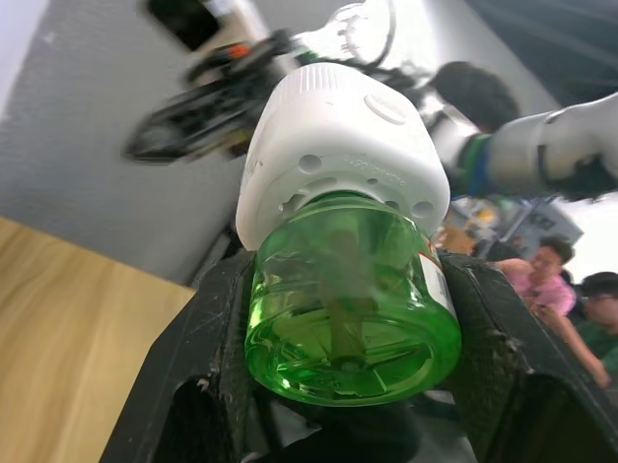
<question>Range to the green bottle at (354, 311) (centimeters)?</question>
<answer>Around 6.8 cm</answer>
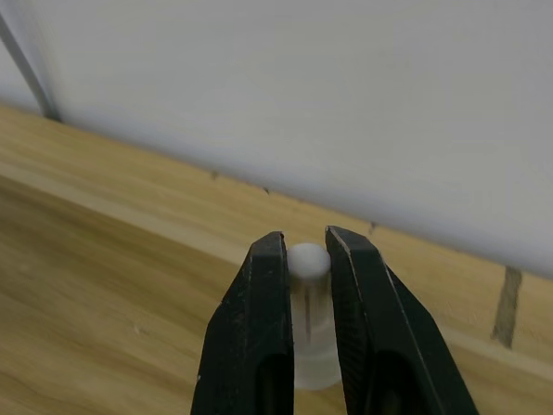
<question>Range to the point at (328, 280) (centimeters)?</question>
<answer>Around 9.0 cm</answer>
